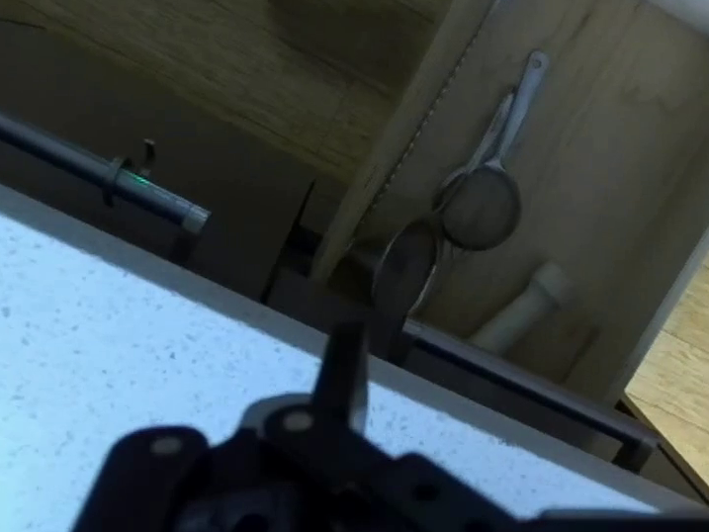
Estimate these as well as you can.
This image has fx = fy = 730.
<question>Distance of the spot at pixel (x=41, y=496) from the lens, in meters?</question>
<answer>0.342 meters</answer>
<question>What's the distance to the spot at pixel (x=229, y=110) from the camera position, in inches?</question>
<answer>47.5 inches</answer>
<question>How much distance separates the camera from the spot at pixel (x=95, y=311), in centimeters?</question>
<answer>32.1 centimeters</answer>
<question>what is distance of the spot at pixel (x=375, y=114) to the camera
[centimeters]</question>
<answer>120.5 centimeters</answer>
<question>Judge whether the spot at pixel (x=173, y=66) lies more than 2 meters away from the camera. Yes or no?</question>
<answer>no</answer>
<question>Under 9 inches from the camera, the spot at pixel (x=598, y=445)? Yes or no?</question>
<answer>no</answer>
